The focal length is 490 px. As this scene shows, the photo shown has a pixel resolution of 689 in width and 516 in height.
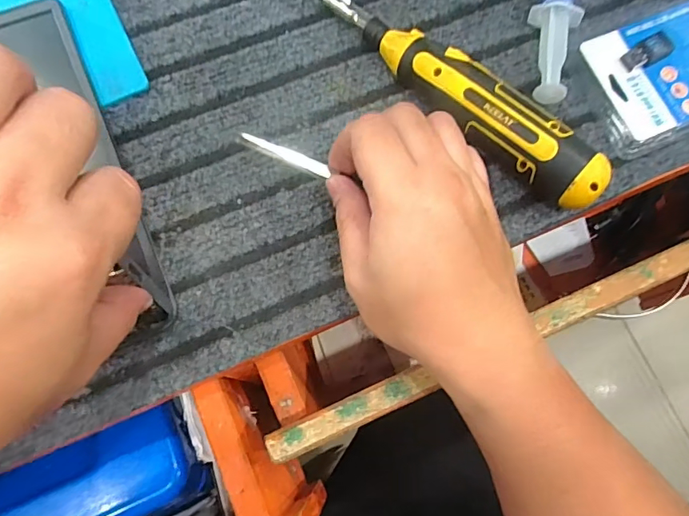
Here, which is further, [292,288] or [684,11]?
[684,11]

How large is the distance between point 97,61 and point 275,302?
197 mm

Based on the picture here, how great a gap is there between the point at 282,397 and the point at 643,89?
0.305 m

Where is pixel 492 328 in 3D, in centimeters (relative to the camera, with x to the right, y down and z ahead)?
(7.3, 3.5, 23.2)

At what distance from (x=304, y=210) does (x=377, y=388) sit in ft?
0.386

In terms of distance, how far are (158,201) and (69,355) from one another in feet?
0.532

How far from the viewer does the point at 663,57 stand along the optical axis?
0.316 meters

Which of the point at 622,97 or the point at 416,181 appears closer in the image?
the point at 416,181

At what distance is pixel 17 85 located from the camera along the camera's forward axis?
0.168 m

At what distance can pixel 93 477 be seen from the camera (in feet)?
1.062

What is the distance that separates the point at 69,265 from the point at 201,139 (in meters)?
0.186

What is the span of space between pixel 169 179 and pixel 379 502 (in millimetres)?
322

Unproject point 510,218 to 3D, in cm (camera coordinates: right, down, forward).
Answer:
(10.5, -2.4, 30.2)

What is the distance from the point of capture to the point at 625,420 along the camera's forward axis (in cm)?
94.8

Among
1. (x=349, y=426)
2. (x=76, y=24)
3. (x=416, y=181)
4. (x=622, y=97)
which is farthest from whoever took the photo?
(x=76, y=24)

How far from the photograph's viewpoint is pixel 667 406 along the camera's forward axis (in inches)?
38.09

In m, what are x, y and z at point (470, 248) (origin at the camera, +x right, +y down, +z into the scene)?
(0.061, -0.004, 0.233)

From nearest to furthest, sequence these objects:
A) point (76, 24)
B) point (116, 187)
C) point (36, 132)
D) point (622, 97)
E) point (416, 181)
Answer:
point (36, 132)
point (116, 187)
point (416, 181)
point (622, 97)
point (76, 24)

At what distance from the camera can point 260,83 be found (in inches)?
13.30

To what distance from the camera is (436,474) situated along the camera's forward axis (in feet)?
1.318

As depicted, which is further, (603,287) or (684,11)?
(684,11)

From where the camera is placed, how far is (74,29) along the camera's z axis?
34.5cm

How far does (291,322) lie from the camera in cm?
28.8
